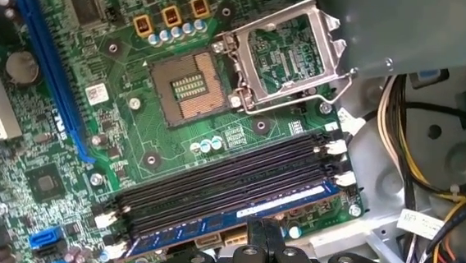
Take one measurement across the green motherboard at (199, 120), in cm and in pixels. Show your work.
Physical size ≈ 20.7 cm
Edge pixels: (18, 123), (337, 118)
Apparent size = √((337 − 18)² + (123 − 118)²) = 319 px
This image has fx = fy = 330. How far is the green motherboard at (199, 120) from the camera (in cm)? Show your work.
Distance = focal length × physical size / apparent size = 330 × 20.7 / 319 = 21.4 cm
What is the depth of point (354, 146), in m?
0.222
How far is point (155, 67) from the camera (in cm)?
20.3
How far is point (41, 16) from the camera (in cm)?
19.7
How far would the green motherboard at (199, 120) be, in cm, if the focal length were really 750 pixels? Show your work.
Distance = focal length × physical size / apparent size = 750 × 20.7 / 319 = 48.7 cm
